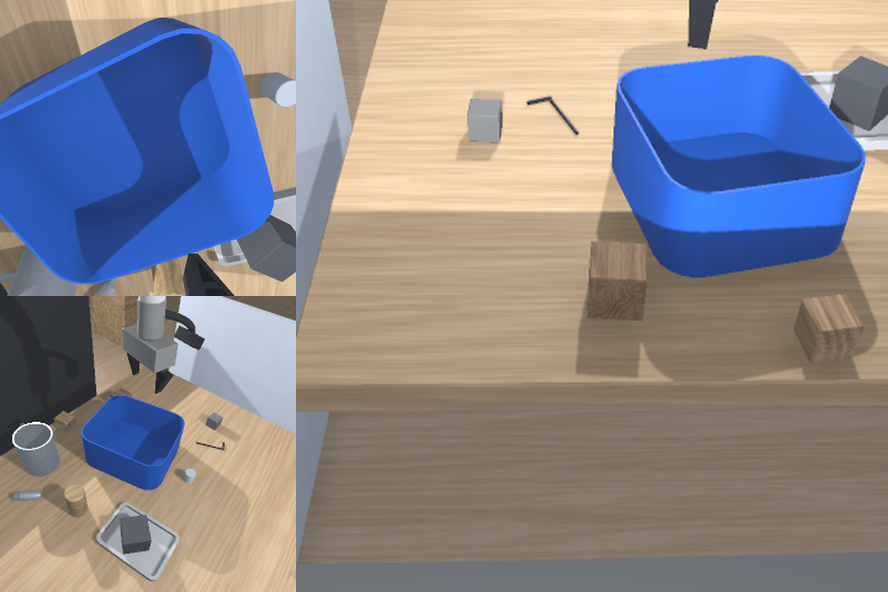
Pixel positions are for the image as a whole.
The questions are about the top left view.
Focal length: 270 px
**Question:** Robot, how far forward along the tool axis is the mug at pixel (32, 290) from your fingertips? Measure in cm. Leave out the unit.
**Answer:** 10.6

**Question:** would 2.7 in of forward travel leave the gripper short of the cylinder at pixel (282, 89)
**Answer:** Yes.

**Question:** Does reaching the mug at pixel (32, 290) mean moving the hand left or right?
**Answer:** left

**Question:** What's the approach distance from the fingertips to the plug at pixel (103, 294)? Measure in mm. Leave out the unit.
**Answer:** 153

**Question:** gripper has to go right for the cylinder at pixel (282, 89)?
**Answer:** Yes.

